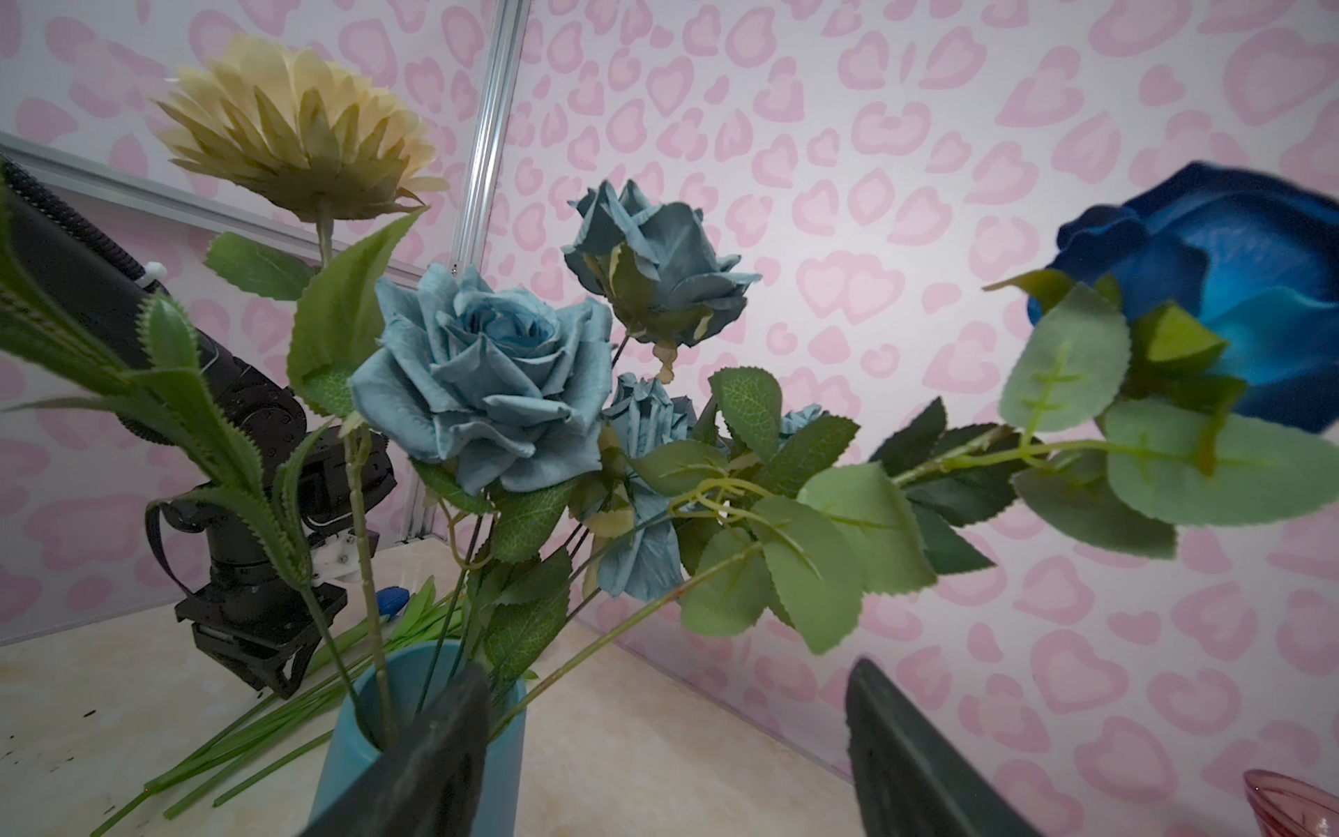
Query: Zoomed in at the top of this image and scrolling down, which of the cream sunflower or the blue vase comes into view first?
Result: the cream sunflower
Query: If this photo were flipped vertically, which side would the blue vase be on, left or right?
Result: left
